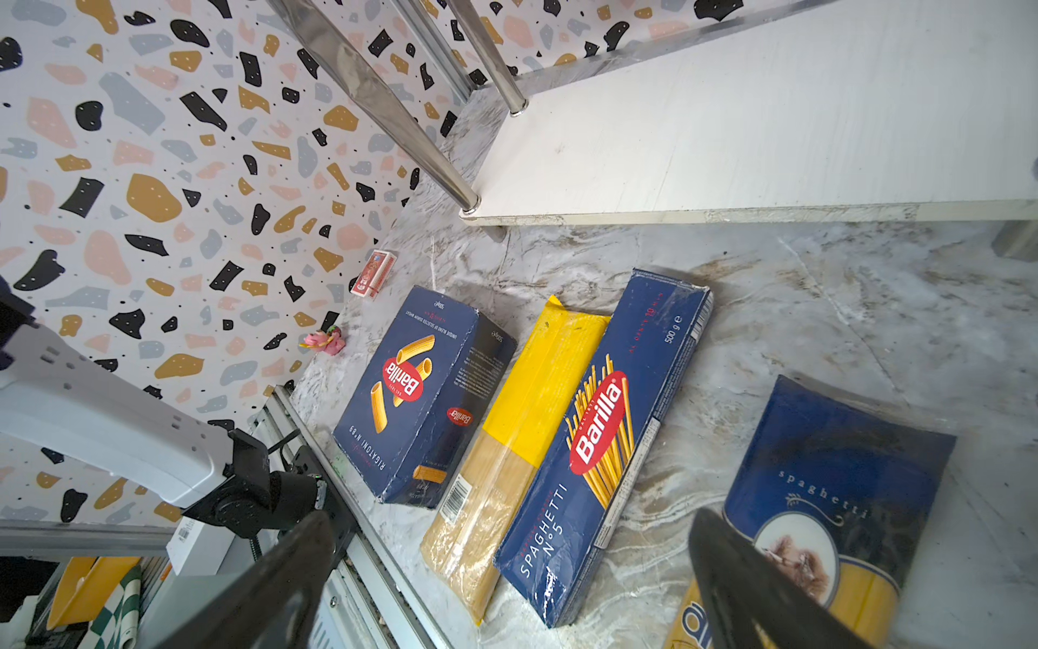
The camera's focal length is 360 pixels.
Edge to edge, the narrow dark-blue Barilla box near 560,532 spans 6.9 centimetres.
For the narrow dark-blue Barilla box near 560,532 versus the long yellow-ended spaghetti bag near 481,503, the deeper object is the long yellow-ended spaghetti bag.
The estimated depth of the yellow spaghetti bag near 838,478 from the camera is 21.1 centimetres.
